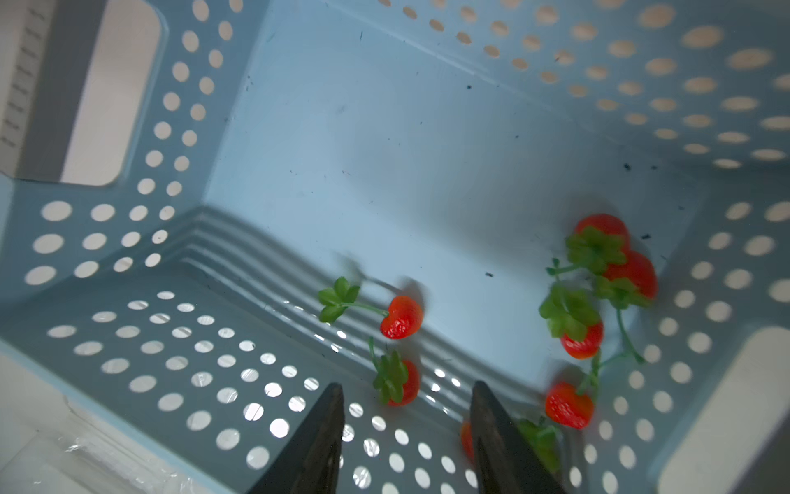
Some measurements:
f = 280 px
<question>How far is the strawberry at 569,408 beyond where the jaws currently end, along the gripper axis? Reply in plain English.</question>
<answer>3.9cm in the pointing direction.</answer>
<question>the basket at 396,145 less than 20cm from the end effector fingertips
(yes/no)</question>
<answer>yes</answer>
<question>How far left or right of the fingertips is the strawberry at 569,408? Reply in plain English.</question>
<answer>Probably 9.6cm to the right.</answer>
